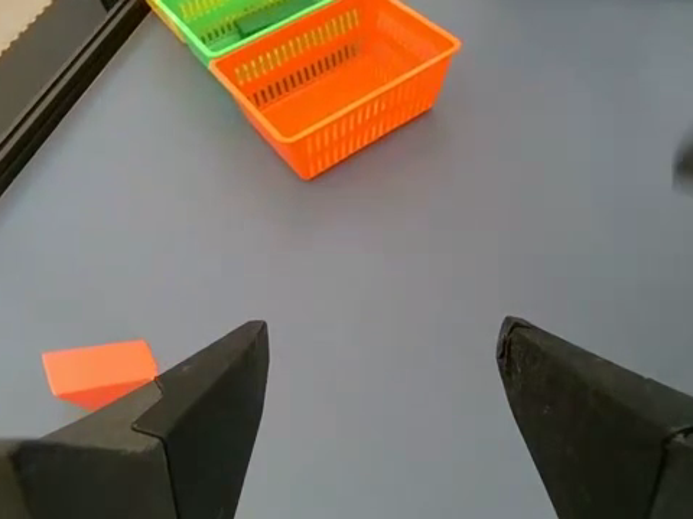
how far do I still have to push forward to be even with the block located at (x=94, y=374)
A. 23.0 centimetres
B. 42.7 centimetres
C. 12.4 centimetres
C
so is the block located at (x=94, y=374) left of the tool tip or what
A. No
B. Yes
B
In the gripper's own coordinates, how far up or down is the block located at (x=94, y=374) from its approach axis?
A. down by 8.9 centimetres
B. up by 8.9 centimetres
A
